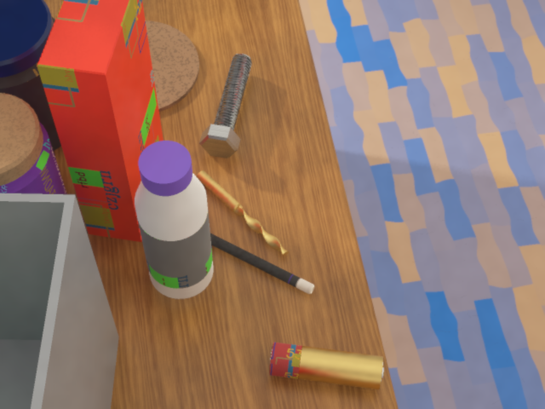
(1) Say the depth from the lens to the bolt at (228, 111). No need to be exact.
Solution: Around 70 cm
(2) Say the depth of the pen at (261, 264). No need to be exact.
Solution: Around 64 cm
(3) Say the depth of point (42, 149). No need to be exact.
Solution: Around 56 cm
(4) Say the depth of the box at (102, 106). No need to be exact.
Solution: Around 53 cm
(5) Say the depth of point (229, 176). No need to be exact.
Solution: Around 69 cm
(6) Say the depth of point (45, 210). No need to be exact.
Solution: Around 48 cm
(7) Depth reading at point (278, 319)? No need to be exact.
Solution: Around 63 cm
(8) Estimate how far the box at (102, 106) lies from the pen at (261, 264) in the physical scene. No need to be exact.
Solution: Around 17 cm
